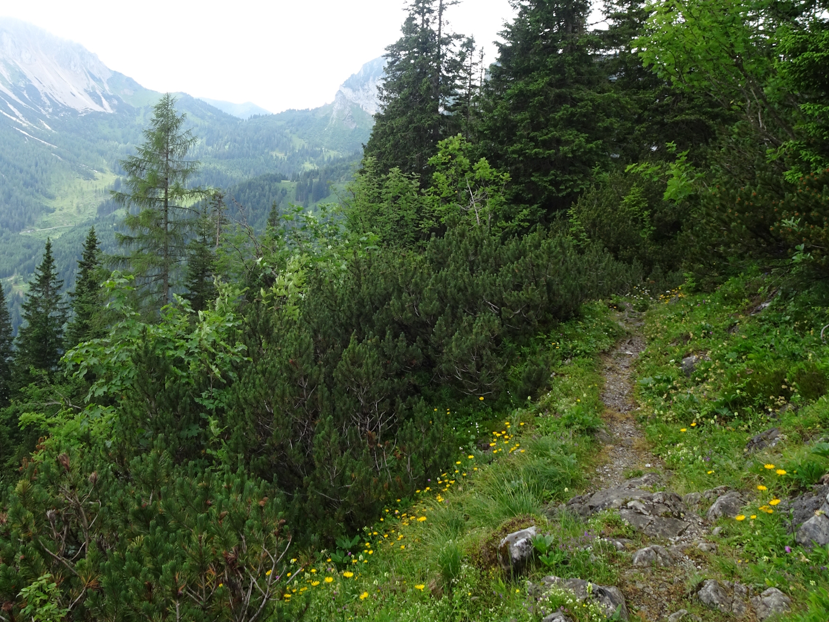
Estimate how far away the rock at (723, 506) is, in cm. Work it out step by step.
Edges: (709, 507), (742, 506)
Real size ≈ 14.3 cm
Size in the image = √((742 − 709)² + (507 − 506)²) = 33 px
Focal length ≈ 800 px
Distance from the camera = focal length × real size ÷ size in the image = 800 × 14.3 ÷ 33 = 346.7 cm
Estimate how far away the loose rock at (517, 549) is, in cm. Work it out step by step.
Edges: (518, 530), (517, 572)
Real size ≈ 16.7 cm
Size in the image = √((518 − 517)² + (572 − 530)²) = 42 px
Distance from the camera = focal length × real size ÷ size in the image = 800 × 16.7 ÷ 42 = 318.1 cm
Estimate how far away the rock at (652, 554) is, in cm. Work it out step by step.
Edges: (632, 556), (677, 555)
Real size ≈ 17.2 cm
Size in the image = √((677 − 632)² + (556 − 555)²) = 45 px
Distance from the camera = focal length × real size ÷ size in the image = 800 × 17.2 ÷ 45 = 305.8 cm
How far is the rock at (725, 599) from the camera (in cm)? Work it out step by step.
Edges: (697, 593), (744, 601)
Real size ≈ 17.0 cm
Size in the image = √((744 − 697)² + (601 − 593)²) = 48 px
Distance from the camera = focal length × real size ÷ size in the image = 800 × 17.0 ÷ 48 = 283.3 cm
